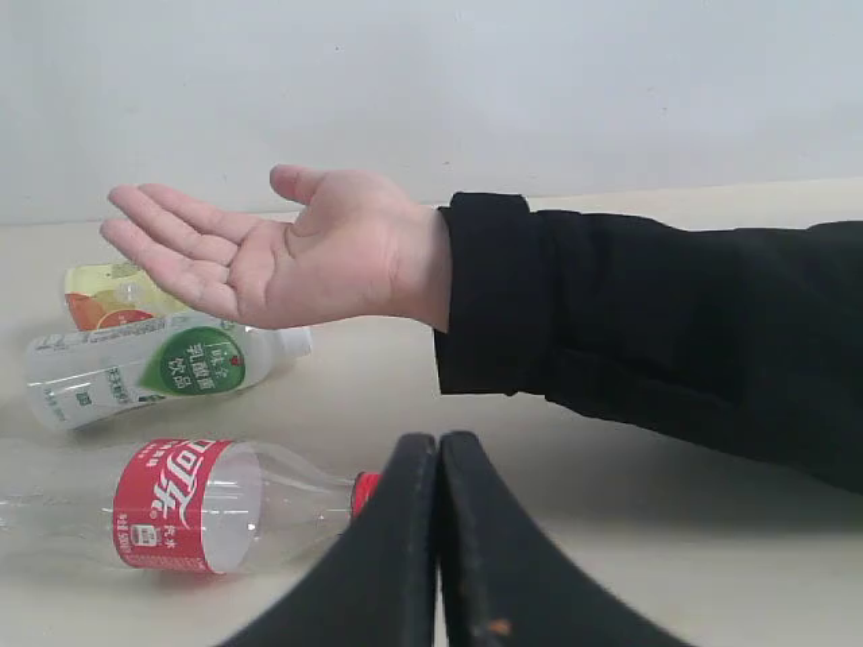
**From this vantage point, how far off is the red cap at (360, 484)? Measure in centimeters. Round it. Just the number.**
31

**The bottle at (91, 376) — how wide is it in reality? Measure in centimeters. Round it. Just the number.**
5

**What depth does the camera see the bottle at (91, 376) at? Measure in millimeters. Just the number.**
414

